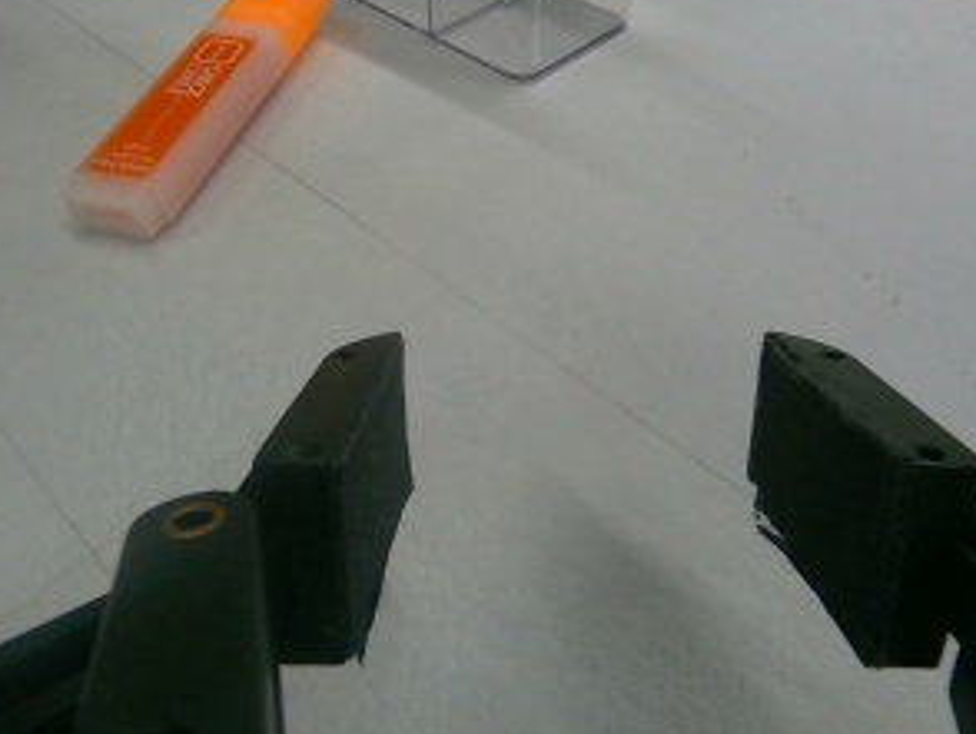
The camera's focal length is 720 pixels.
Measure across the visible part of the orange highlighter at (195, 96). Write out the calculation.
Actual size ~ 2.6 cm
Opposite edges: (168, 72), (237, 133)
Size in the image = sqrt((237 - 168)**2 + (133 - 72)**2) = 92 px
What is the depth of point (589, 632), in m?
0.126
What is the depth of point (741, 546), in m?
0.137
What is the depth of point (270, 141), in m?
0.212
